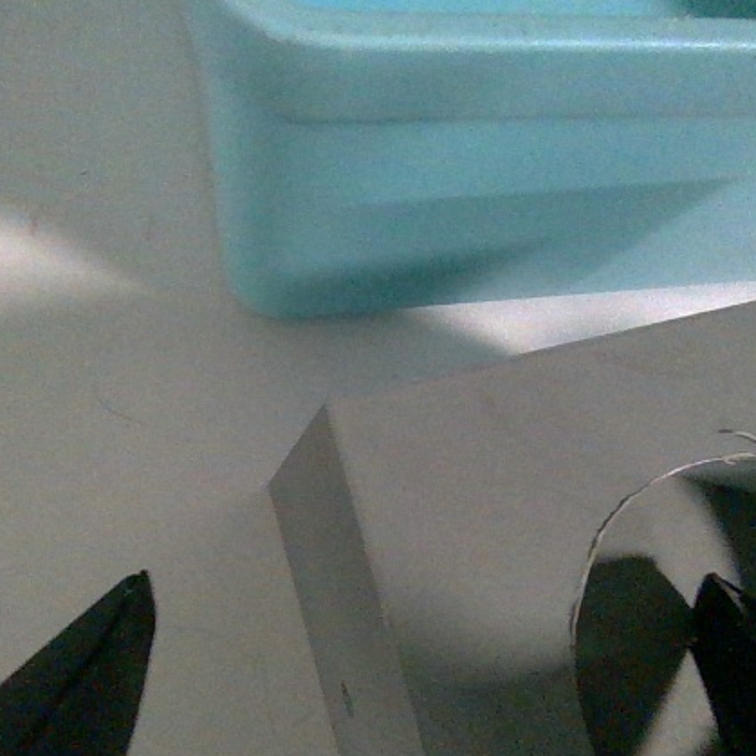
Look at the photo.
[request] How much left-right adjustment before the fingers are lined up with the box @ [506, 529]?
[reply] 10mm to the right
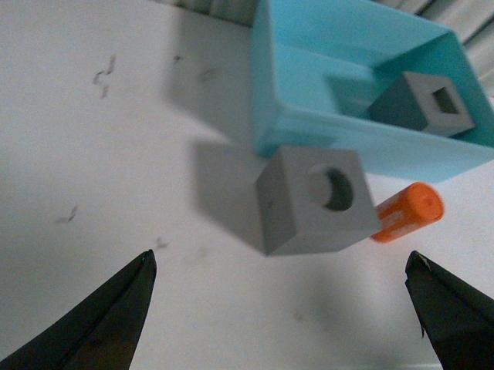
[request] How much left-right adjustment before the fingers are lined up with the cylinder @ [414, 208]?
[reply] 160mm to the right
